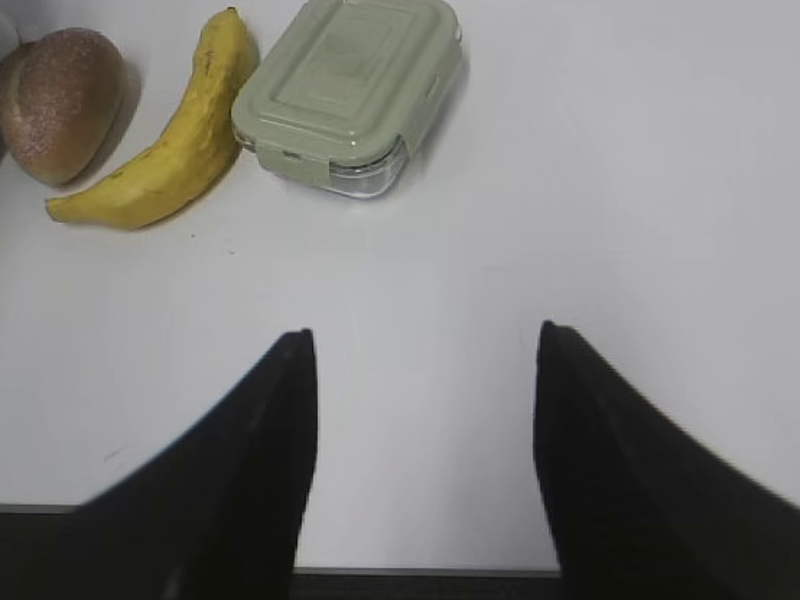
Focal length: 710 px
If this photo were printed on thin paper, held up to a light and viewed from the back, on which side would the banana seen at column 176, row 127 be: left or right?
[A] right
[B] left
A
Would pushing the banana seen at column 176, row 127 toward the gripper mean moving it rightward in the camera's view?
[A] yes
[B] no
A
